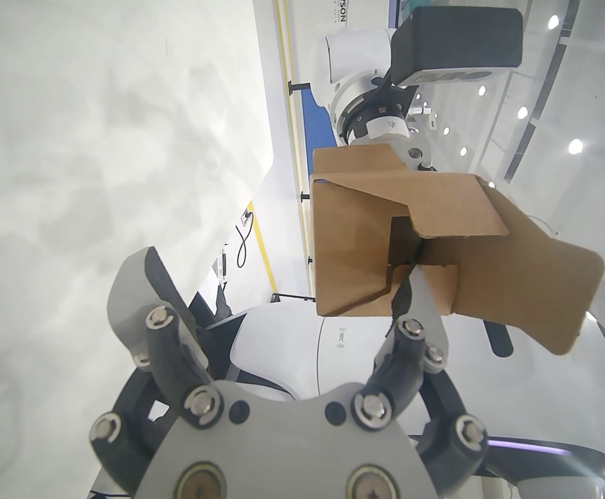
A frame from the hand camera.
1. How far away from the viewer does the spot at pixel (532, 192) sit? In centimeters, please.
356.2
2. farther from camera: the spot at pixel (409, 244) than the spot at pixel (456, 18)?
yes
3. Determine whether the spot at pixel (479, 312) or the spot at pixel (237, 290) is closer to the camera.
spot at pixel (479, 312)
4. Compare the spot at pixel (347, 343) with the carton at (359, 236): which one is closer to the camera?
carton at (359, 236)
5. In three-dimensional space, how far apart are the carton at (359, 236) and the spot at pixel (532, 192)? In centimeters, please.
547.7
6. From the camera's point of view, is the spot at pixel (182, 14) more than 66 centimetres away?
no
